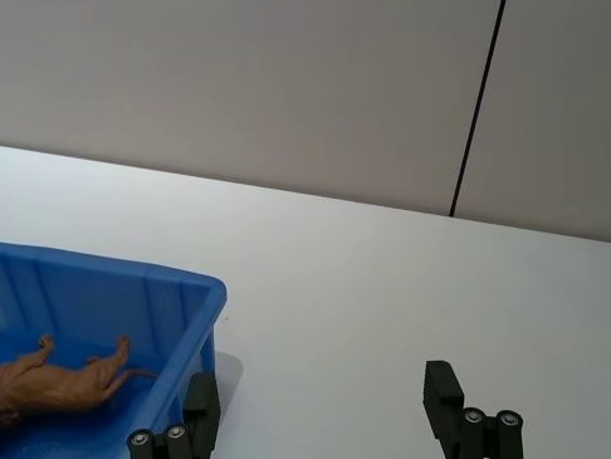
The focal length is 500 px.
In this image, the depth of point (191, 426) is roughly 15 centimeters.
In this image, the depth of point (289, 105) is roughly 51 centimeters.
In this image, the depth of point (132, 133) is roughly 56 centimeters.
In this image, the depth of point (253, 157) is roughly 54 centimeters.
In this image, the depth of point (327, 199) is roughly 53 centimeters.
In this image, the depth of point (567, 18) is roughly 41 centimeters.
